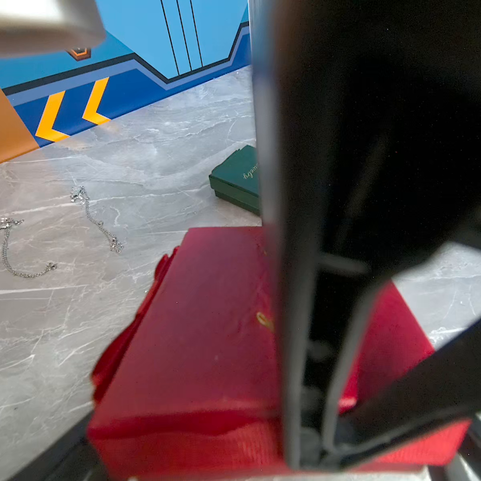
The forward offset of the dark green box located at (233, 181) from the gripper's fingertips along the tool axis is 10.7 in.
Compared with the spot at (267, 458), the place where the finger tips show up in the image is higher.
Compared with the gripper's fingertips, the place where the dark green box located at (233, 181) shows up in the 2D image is higher.
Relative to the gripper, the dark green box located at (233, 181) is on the left.
